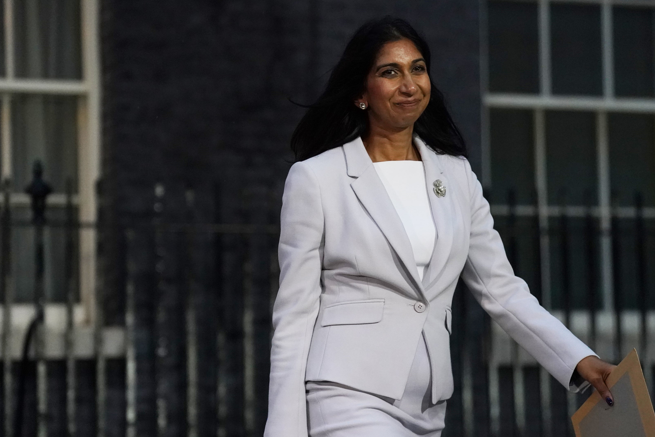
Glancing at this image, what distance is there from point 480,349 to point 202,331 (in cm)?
191

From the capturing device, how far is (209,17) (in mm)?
14969

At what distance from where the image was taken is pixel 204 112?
14.8 metres

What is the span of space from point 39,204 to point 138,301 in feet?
5.50

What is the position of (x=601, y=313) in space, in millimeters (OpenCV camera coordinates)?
(1817, 631, 16259)

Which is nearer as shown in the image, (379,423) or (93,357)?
(379,423)

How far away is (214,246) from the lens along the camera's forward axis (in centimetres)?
1416

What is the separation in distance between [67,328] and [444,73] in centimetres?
364

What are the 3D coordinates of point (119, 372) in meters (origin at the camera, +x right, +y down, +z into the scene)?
(-1.18, 0.87, 13.89)

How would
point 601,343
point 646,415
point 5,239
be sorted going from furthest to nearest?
point 601,343, point 5,239, point 646,415

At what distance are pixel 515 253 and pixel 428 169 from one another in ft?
22.5

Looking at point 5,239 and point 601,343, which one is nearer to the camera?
point 5,239

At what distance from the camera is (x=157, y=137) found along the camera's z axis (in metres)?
14.7

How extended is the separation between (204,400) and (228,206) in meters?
1.22

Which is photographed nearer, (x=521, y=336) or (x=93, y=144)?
(x=521, y=336)

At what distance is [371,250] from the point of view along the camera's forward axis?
6327 millimetres

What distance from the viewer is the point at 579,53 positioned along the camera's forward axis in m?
16.6

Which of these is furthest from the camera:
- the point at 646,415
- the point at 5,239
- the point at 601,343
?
the point at 601,343

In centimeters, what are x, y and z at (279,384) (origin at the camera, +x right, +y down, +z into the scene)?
(-12, 42, 619)

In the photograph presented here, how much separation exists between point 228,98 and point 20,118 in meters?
1.26

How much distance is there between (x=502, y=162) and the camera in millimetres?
16210

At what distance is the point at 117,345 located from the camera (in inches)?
545

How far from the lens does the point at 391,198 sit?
6593mm
